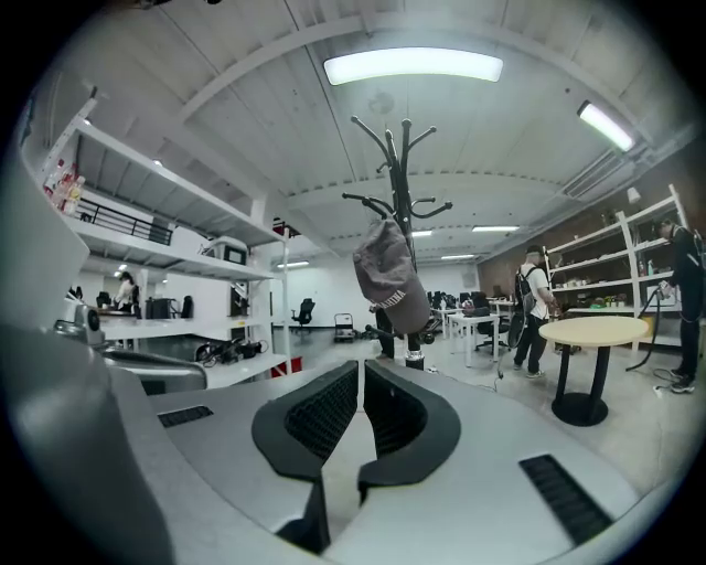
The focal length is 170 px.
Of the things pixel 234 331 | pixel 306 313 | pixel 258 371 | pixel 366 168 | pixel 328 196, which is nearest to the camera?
pixel 258 371

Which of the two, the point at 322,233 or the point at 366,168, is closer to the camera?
the point at 366,168

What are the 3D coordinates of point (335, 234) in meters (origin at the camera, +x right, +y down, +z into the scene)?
(-0.595, -1.239, 4.188)

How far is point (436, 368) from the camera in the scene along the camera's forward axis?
7.692 feet

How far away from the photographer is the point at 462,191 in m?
2.298

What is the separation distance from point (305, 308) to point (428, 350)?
11.809 ft

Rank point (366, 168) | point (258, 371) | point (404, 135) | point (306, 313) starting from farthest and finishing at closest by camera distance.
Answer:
point (306, 313)
point (366, 168)
point (258, 371)
point (404, 135)

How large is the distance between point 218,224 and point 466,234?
4.935 meters

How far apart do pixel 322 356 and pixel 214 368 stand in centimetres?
254.8

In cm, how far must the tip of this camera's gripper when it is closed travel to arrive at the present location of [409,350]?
35.2

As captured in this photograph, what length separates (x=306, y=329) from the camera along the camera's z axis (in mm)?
5363

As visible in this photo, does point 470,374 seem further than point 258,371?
Yes

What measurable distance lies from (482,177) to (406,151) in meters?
2.652

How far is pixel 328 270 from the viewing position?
17.463 ft

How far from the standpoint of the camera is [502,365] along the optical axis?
5.957 ft

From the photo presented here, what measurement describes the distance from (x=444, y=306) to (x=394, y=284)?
4241mm

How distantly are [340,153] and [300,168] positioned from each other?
0.569m

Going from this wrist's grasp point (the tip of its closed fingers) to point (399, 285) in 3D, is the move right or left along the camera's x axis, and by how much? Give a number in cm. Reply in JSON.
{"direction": "right", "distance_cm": 8.7}

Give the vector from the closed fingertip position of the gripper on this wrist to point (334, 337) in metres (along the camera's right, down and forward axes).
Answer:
(-0.696, 1.549, 4.582)

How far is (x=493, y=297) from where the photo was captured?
4.485 meters

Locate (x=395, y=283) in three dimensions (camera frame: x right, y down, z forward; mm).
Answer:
(71, 2, 319)

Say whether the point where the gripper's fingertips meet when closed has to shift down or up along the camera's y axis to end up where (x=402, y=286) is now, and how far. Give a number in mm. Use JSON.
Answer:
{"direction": "up", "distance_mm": 45}

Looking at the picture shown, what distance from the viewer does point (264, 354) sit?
154.3cm

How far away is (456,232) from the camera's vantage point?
3730 mm

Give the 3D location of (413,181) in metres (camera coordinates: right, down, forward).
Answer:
(0.767, -1.429, 2.087)

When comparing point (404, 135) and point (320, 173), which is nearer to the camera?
point (404, 135)

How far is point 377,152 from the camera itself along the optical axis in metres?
1.701
